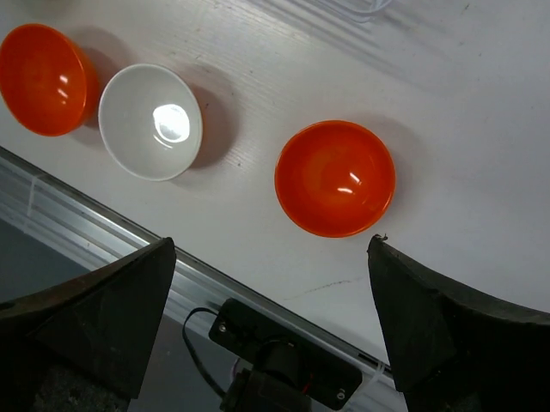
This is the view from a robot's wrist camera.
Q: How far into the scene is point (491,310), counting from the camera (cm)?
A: roughly 7.3 centimeters
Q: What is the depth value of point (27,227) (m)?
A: roughly 0.479 meters
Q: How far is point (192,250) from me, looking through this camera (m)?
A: roughly 0.432 meters
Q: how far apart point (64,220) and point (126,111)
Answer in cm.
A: roughly 20.3 centimeters
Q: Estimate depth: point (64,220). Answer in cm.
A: roughly 46.2 centimeters
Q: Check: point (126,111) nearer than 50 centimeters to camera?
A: yes
